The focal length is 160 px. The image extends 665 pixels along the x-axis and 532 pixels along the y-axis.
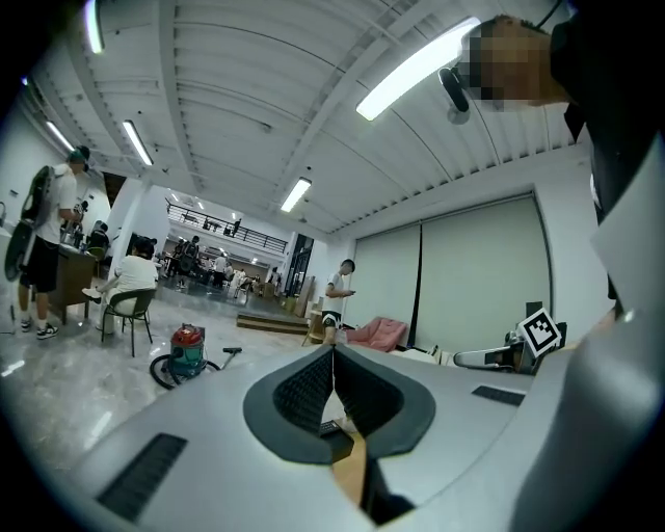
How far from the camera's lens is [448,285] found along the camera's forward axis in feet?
6.079

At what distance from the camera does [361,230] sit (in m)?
3.366

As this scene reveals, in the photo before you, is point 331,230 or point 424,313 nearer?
point 424,313

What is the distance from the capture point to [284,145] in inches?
70.37

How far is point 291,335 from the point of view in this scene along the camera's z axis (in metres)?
3.255

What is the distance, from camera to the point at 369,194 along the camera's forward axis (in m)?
2.552

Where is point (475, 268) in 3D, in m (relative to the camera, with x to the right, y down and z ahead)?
(1.846, 0.011, 1.576)

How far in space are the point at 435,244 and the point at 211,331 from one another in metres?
3.827

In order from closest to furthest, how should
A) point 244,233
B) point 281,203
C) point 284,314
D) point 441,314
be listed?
point 441,314
point 281,203
point 284,314
point 244,233

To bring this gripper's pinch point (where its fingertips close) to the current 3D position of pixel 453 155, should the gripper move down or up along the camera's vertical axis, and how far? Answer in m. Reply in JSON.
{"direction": "up", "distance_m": 1.408}

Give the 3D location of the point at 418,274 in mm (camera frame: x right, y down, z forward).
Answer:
(1362, 110, 2237)

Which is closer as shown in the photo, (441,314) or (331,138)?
(331,138)

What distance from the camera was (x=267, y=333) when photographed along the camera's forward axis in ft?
9.769

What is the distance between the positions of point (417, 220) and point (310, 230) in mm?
2788

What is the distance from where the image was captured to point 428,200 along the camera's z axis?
205.9 centimetres

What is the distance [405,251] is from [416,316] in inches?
43.28

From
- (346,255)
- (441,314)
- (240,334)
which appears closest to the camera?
(441,314)

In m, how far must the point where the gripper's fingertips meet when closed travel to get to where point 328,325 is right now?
2.075

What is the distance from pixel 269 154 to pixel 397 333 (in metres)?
3.190

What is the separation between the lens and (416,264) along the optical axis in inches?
91.83

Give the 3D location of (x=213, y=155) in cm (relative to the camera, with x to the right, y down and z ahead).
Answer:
(-195.7, -189.7, 194.2)

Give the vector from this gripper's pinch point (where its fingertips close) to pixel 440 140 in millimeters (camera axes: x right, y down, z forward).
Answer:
(1223, -1477, 1143)

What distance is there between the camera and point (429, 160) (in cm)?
155.9

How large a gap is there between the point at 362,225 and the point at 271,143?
232.7 centimetres

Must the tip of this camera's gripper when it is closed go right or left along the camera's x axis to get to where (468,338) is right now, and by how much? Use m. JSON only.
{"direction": "right", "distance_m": 1.665}

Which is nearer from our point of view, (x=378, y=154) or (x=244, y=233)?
(x=378, y=154)

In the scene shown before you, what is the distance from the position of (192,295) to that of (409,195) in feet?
16.244
